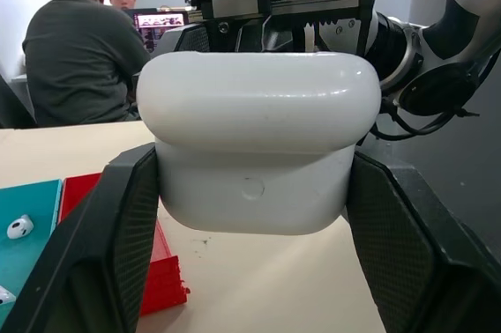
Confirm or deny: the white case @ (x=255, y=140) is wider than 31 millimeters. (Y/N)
Y
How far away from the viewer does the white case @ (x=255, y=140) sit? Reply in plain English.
The camera is separated from the white case @ (x=255, y=140) by 7.7 centimeters.
